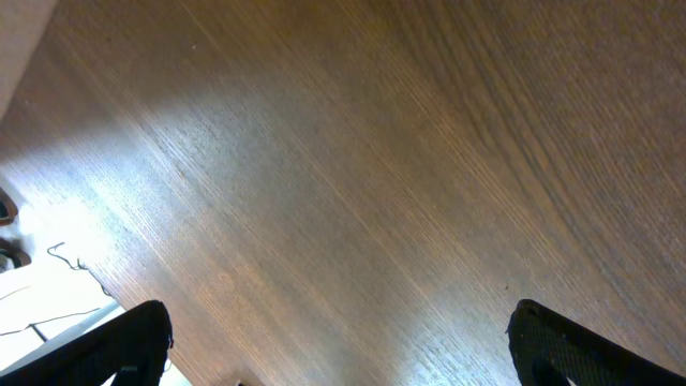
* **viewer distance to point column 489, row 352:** 10.3 in
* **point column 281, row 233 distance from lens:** 11.0 in
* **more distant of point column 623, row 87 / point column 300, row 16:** point column 300, row 16
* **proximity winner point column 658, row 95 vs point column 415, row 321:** point column 658, row 95
